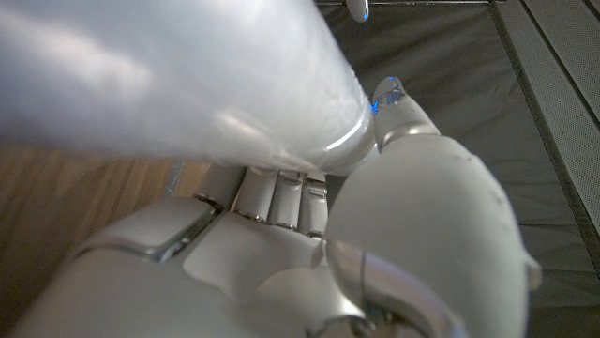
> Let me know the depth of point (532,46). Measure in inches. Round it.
The depth is 27 in.
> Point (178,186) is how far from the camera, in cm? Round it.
It's roughly 26 cm from the lens.
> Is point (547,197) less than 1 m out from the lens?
Yes
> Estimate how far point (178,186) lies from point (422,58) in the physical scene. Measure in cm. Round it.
Close to 80 cm.
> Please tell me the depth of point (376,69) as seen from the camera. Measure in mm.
Estimated at 691 mm.
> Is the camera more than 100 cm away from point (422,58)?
No
